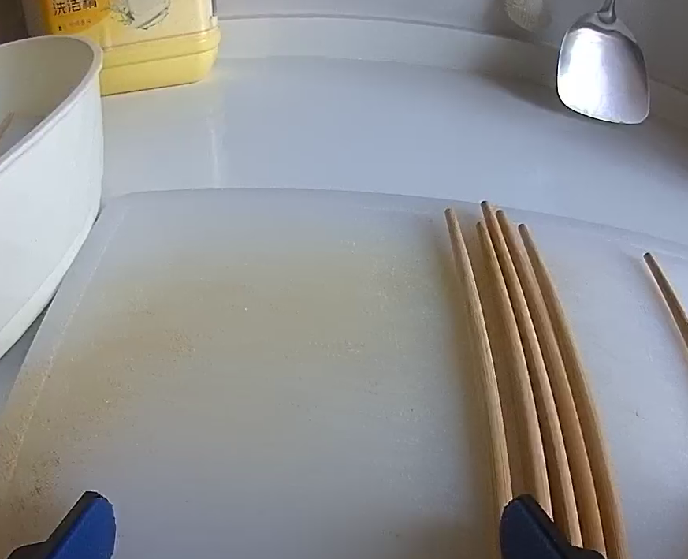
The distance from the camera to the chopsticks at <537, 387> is 14.4 centimetres.
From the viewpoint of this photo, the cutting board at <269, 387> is 14.5 centimetres away.
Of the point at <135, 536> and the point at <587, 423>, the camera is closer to the point at <135, 536>.
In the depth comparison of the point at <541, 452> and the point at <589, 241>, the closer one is the point at <541, 452>.
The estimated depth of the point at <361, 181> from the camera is 24.8 centimetres.
